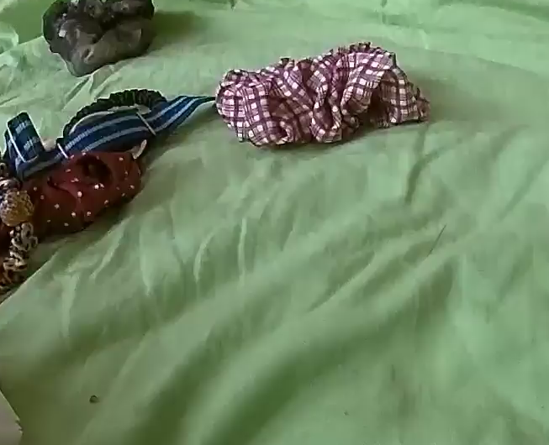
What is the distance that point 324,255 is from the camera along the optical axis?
156 millimetres

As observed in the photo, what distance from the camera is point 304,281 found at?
0.483ft

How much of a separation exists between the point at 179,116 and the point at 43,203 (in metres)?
0.096

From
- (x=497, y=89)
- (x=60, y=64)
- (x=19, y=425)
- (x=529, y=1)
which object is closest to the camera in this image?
(x=19, y=425)

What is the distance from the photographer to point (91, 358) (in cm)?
13.6

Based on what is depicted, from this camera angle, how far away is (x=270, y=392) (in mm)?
117

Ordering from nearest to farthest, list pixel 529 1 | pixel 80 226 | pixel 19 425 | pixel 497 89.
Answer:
pixel 19 425, pixel 80 226, pixel 497 89, pixel 529 1

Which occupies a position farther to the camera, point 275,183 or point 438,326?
point 275,183

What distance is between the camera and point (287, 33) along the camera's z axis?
0.382 metres

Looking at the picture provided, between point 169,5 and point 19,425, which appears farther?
point 169,5

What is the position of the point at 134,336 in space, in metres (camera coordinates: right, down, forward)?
(-0.040, 0.030, 0.141)

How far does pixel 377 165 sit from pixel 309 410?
11.1 cm

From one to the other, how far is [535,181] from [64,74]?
364 millimetres

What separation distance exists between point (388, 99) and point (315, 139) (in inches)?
1.36

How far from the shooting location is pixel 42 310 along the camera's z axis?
0.157 m

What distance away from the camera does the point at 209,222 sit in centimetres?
18.3

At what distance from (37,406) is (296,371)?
0.072 meters

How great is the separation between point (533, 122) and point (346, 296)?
0.144m

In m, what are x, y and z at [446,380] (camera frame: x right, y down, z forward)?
(0.040, 0.037, 0.112)

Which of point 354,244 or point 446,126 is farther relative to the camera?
point 446,126

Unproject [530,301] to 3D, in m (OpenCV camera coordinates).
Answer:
(0.070, 0.020, 0.128)

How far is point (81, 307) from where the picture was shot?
15.5 cm

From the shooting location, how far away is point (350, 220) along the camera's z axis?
0.557 ft
